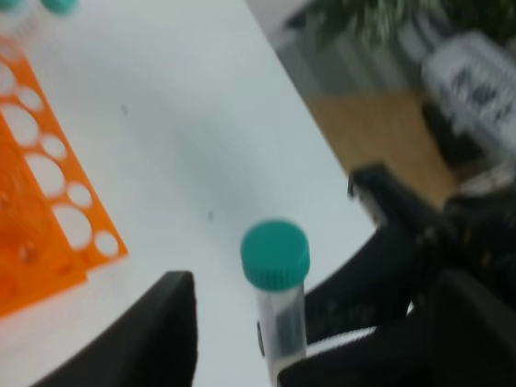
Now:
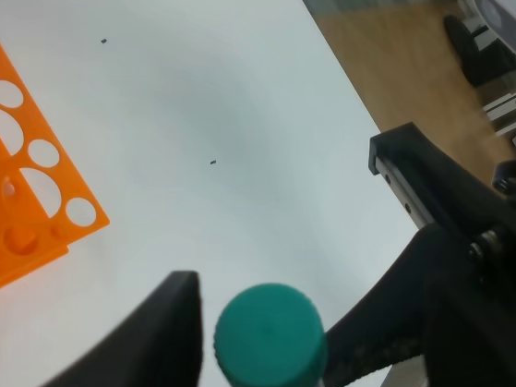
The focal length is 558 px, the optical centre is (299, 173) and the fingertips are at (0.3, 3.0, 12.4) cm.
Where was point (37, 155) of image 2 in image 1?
[73, 197]
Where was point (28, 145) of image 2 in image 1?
[68, 188]
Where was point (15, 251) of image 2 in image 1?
[54, 272]
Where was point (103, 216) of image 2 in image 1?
[124, 248]
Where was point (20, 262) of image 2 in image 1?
[58, 281]
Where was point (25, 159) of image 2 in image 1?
[66, 198]
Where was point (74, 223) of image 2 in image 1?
[101, 252]
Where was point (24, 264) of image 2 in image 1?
[60, 283]
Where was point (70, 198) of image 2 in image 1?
[99, 232]
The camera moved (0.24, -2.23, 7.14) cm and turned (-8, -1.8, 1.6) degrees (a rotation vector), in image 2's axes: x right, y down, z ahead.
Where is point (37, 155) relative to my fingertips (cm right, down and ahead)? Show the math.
Same point in image 1: (73, 197)
Lens distortion: small
Corrected for the turn = (73, 197) rotated by (8, 1.8, -1.6) degrees = (92, 125)
Disparity in x = 92 − 37 = 55 px
Pixels from centre = 92 − 299 = -207 px
Depth = (focal length × move right − pixels from centre × move ahead) / disparity = (558 × 0.24 − (-207) × 7.14) / 55 = (133.92 − (-1477.98)) / 55 = 1611.9 / 55 = 29.3 cm
Right of the camera ≈ -13.6 cm
Down from the camera ≈ -0.9 cm
Offset = (right, down, depth) − fingertips = (-13.6, -0.9, 29.3) − (0.3, 3.0, 12.4) = (-13.9, -3.9, 16.9) cm
Between the fingers? no
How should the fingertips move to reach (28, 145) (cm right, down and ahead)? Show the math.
Same point in image 1: (68, 188)
Lens distortion: small
Corrected for the turn = (68, 188) rotated by (8, 1.8, -1.6) degrees = (87, 116)
Disparity in x = 87 − 28 = 59 px
Pixels from centre = 87 − 299 = -212 px
Depth = (focal length × move right − pixels from centre × move ahead) / disparity = (558 × 0.24 − (-212) × 7.14) / 59 = (133.92 − (-1513.68)) / 59 = 1647.6 / 59 = 27.9 cm
Right of the camera ≈ -13.3 cm
Down from the camera ≈ -1.4 cm
Offset = (right, down, depth) − fingertips = (-13.3, -1.4, 27.9) − (0.3, 3.0, 12.4) = (-13.6, -4.4, 15.5) cm
Between the fingers? no
